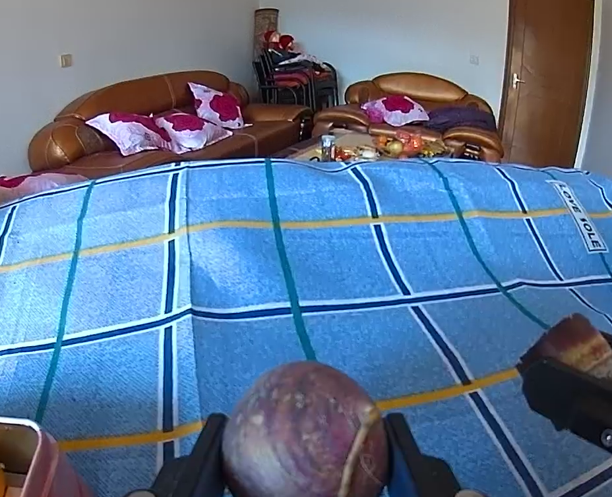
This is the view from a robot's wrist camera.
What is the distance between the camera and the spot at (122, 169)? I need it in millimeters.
approx. 1734 mm
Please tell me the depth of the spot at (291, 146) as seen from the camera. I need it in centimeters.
approx. 305.9 cm
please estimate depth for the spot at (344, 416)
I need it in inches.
approx. 3.4 in
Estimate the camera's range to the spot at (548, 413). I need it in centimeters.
approx. 10.4 cm
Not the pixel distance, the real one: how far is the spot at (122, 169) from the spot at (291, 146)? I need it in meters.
approx. 1.569 m
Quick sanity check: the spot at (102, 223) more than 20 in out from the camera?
no
